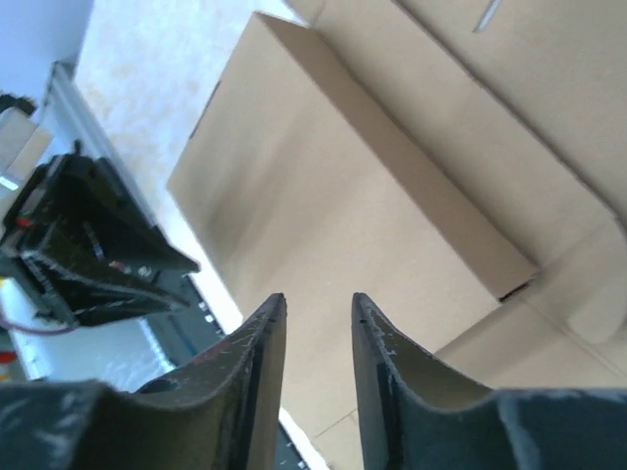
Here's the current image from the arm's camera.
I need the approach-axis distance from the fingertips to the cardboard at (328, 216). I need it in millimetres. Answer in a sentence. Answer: The cardboard at (328, 216) is 116 mm ahead.
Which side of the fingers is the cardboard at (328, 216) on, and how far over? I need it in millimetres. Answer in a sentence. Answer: It comes to 3 mm right.
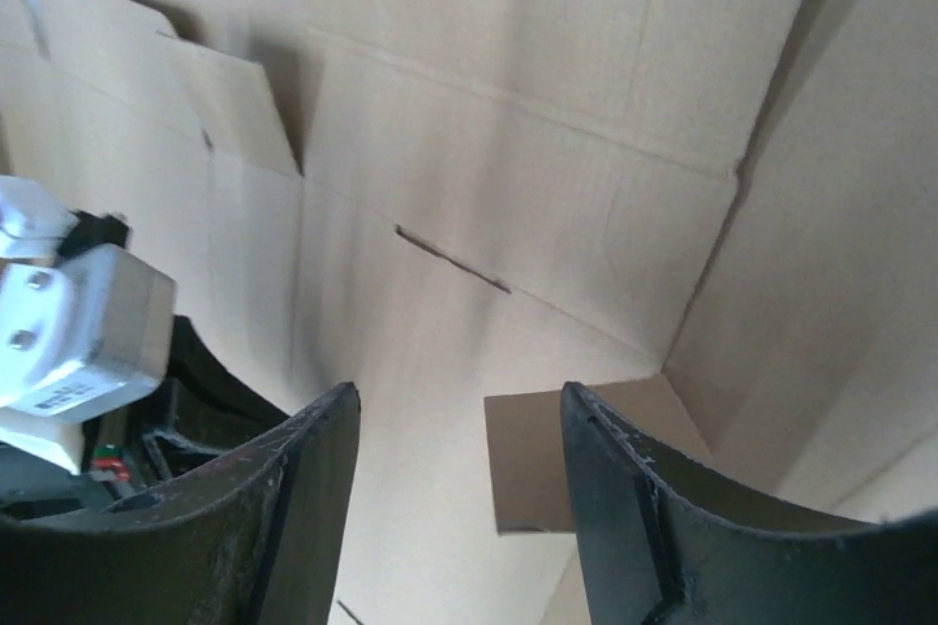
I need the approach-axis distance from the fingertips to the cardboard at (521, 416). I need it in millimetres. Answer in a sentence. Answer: The cardboard at (521, 416) is 5 mm ahead.
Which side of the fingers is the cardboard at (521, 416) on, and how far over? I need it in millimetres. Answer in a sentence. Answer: It comes to 18 mm right.
